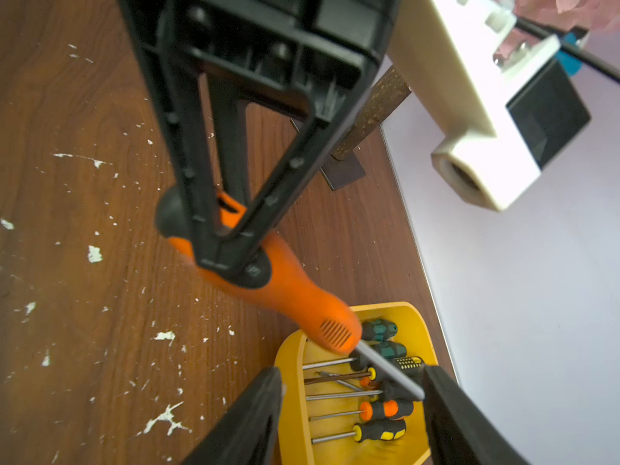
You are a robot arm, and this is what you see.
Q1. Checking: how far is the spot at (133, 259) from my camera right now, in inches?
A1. 10.6 in

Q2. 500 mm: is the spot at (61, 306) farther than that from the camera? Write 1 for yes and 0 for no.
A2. 0

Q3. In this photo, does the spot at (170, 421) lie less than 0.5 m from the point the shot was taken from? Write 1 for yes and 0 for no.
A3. 1

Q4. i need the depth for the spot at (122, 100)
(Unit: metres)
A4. 0.338 m

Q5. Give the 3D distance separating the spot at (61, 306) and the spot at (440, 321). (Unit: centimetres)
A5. 61.1 cm

